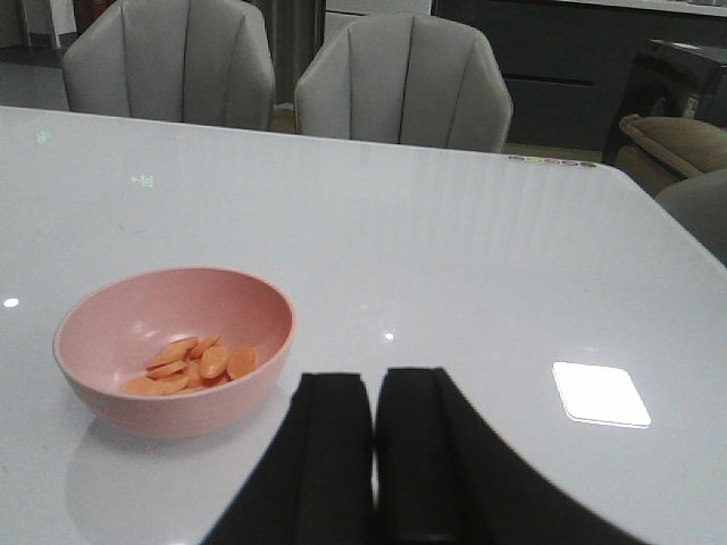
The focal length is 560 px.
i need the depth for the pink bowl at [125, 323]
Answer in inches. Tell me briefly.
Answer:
The z-distance from the camera to the pink bowl at [125, 323] is 14.7 inches.
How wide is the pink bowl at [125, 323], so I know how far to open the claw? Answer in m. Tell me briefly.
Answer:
The width of the pink bowl at [125, 323] is 0.127 metres.
